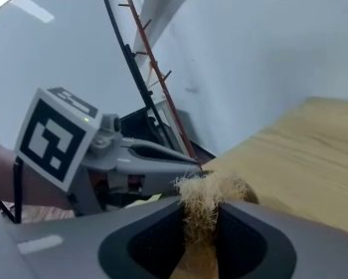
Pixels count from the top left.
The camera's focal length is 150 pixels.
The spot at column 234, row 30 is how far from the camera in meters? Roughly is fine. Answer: 0.5 m.
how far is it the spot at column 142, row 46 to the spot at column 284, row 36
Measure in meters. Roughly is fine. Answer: 1.4 m.
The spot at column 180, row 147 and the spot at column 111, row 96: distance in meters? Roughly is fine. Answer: 1.0 m.
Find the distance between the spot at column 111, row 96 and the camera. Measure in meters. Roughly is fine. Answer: 0.7 m.
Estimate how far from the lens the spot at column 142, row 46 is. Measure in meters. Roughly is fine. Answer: 1.4 m.
